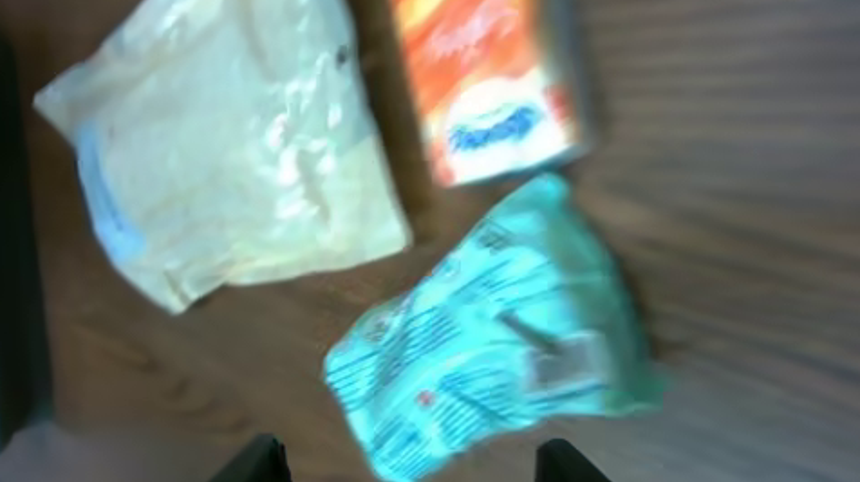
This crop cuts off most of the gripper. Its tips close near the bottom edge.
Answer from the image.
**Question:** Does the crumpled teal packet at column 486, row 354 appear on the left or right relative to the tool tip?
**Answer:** right

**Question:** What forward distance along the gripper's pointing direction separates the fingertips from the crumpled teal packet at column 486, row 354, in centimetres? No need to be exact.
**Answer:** 10 centimetres

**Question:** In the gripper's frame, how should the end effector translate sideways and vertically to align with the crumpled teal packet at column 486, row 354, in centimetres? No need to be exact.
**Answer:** 2 centimetres to the right / 4 centimetres down

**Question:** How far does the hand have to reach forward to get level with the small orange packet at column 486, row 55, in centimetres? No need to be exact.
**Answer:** 11 centimetres

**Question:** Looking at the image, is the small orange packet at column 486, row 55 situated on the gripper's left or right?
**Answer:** right

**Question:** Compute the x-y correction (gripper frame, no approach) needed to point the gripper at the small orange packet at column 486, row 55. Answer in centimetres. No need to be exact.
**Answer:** 2 centimetres to the right / 5 centimetres up

